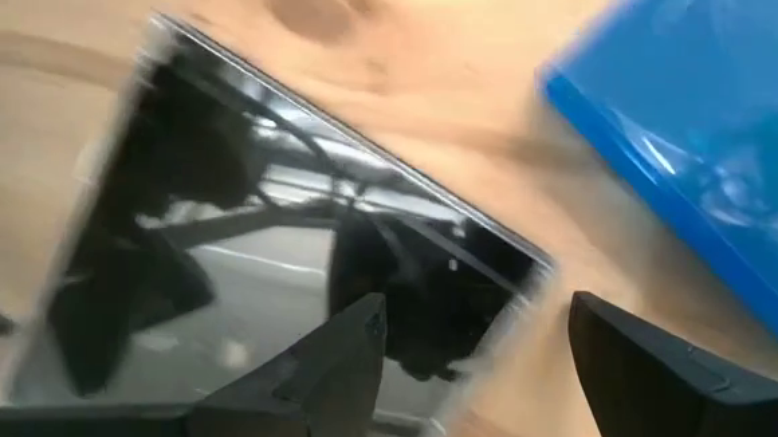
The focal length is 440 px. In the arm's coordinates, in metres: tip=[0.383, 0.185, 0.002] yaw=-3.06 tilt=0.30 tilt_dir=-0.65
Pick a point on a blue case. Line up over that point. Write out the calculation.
Blue case: pixel (704, 87)
Going straight down, the gripper lands at: (483, 297)
Error right in the picture ≈ 0.048 m
Error up in the picture ≈ 0.052 m
Picture right, in the arm's axes = (cos(yaw), sin(yaw)) = (cos(-3.06), sin(-3.06)) = (-0.997, -0.082)
Picture up, in the arm's axes = (-sin(yaw), cos(yaw)) = (0.082, -0.997)
Move = error right × picture right + error up × picture up = 0.048 × (-0.997, -0.082) + 0.052 × (0.082, -0.997) = (-0.044, -0.056) m
New position = tip + move = (0.383, 0.185) + (-0.044, -0.056) = (0.339, 0.129) m
Length of the move = √((-0.044)² + (-0.056)²) = 0.071 m
Lined up before the move (within 0.02 m)? 0.071 ≥ 0.02, so no
